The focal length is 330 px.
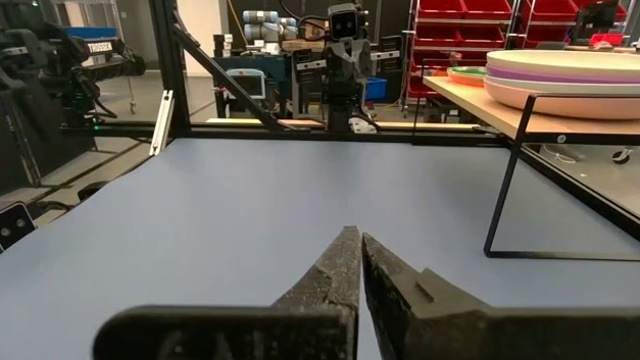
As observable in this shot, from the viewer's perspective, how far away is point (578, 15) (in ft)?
11.614

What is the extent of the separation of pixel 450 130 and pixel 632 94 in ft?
1.555

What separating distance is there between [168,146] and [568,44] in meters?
4.424

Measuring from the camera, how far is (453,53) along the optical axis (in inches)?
125.86

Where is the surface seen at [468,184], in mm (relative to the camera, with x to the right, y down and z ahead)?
(240, 7, 534)

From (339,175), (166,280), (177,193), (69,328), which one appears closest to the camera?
(69,328)

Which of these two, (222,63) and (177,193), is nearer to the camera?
(177,193)

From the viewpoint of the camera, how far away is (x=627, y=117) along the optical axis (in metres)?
0.306

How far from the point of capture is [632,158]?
2825mm

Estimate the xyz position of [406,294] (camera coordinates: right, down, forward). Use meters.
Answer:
(0.017, 0.022, 0.063)

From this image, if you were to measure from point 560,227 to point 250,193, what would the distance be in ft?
1.372

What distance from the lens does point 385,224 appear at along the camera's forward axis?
1.372ft

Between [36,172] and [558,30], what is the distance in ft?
17.454

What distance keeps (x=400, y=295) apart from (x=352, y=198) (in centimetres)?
42.0

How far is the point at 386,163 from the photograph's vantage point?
0.611 meters

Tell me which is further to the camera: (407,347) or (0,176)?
(0,176)

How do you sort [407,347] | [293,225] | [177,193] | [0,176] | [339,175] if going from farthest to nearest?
[0,176] > [339,175] > [177,193] > [293,225] > [407,347]

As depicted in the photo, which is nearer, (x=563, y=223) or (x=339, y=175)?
(x=563, y=223)

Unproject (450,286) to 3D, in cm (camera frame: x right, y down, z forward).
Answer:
(2.6, 2.1, 6.6)

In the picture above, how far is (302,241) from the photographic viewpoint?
38.2 cm

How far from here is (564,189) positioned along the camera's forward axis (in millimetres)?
522

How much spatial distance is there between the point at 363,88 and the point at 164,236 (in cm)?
50.1

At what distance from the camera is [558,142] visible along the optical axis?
298mm
